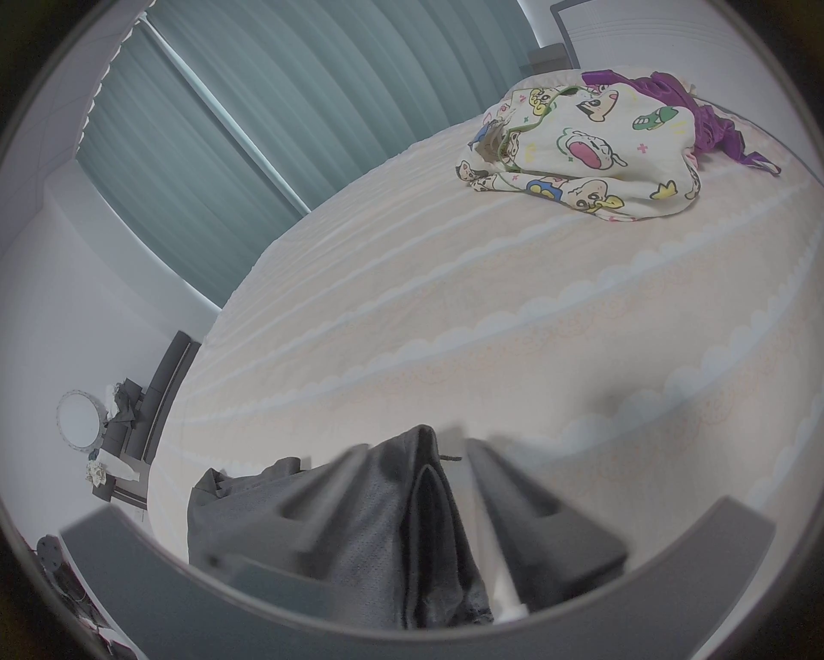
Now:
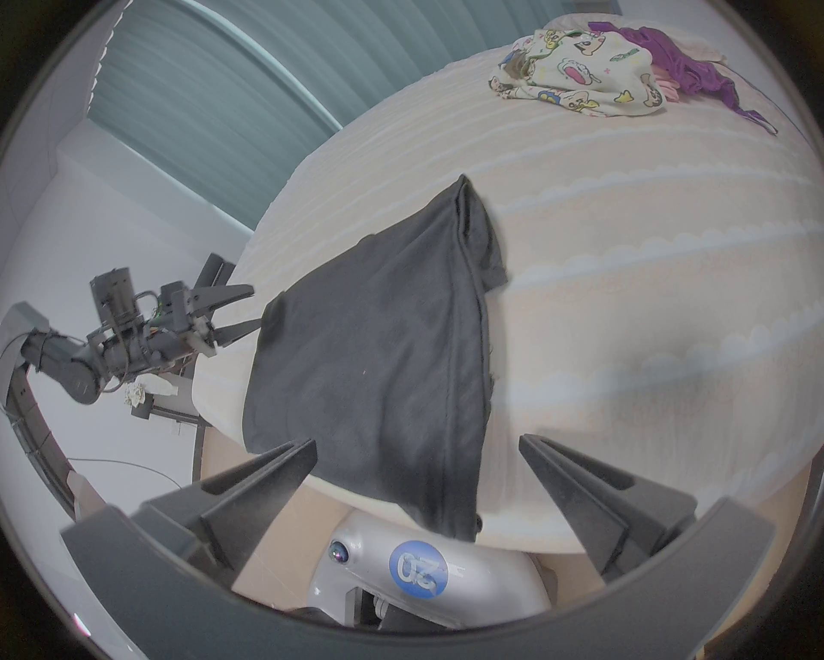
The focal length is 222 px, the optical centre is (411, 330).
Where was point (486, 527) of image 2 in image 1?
out of view
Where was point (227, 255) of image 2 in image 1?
[194, 334]
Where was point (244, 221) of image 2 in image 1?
[214, 298]
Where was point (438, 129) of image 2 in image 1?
[394, 241]
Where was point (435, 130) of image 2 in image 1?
[390, 242]
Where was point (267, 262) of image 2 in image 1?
[210, 387]
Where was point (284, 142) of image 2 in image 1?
[254, 223]
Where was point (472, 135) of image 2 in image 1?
[438, 260]
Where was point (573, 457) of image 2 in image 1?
on the gripper
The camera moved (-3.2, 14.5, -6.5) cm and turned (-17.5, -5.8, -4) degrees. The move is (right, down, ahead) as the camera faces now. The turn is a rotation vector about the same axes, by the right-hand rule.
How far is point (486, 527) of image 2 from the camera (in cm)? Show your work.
In image 1: out of view, so can't triangulate
Depth by eye ≈ 9.8 cm
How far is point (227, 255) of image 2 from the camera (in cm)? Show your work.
In image 1: (194, 334)
Lens distortion: too large to triangulate
Depth by eye ≈ 177.7 cm
